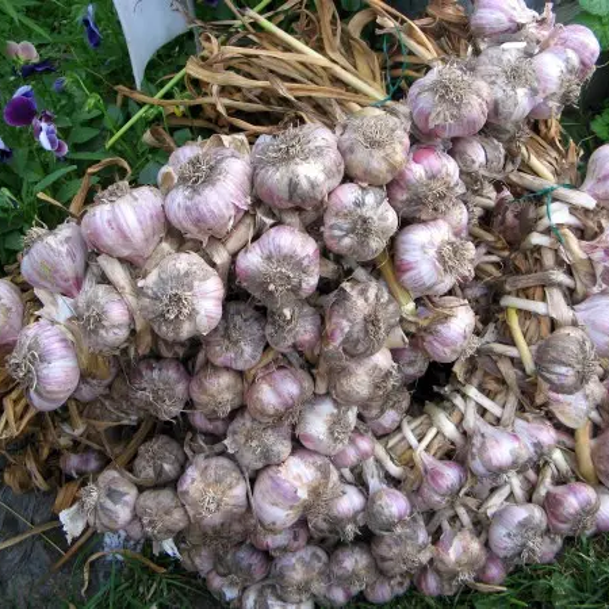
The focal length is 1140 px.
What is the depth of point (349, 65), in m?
0.844
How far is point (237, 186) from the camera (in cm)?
70.7
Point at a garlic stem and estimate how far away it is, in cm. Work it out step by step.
Pixel: (520, 340)
Edges: (504, 297), (532, 374)
Apparent span = √((532 - 504)² + (374 - 297)²) = 82 px
Real span ≈ 5.8 cm
Distance = focal length · real span / apparent span = 1140 · 5.8 / 82 = 80.6 cm
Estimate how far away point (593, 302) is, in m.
0.804
